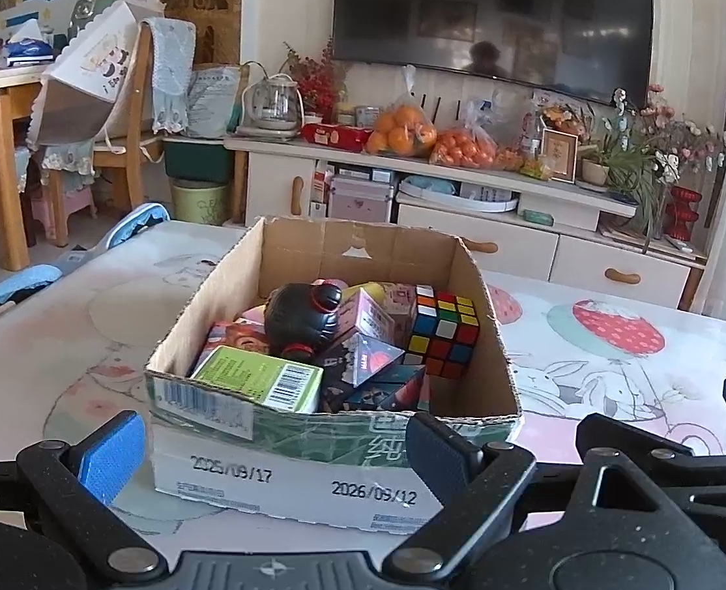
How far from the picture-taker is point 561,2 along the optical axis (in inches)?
51.27

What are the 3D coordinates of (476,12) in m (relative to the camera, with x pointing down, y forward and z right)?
(-0.909, 1.383, 0.407)

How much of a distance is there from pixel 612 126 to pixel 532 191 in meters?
0.47

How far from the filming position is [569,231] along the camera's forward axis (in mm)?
1404

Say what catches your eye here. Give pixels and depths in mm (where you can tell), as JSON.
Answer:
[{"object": "green carton", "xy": [260, 378]}, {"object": "black round toy", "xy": [302, 316]}, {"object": "TV cabinet", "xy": [522, 245], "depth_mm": 1423}, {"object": "open cardboard box", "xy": [299, 479]}]

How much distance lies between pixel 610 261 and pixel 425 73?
0.84 metres

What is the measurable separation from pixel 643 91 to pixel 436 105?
2.421 feet

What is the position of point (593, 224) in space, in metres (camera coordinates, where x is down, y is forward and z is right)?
(-0.223, 1.409, 0.729)

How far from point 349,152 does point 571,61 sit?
0.81 m

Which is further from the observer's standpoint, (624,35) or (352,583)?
(624,35)

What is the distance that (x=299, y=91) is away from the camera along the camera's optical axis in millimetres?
1619

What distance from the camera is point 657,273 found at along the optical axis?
135.3cm

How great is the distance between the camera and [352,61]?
1.53 meters

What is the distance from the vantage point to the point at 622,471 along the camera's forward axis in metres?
0.09

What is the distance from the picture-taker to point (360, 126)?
157.3 centimetres

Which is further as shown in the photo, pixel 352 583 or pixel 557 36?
pixel 557 36

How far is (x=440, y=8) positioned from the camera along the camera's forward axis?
55.21 inches
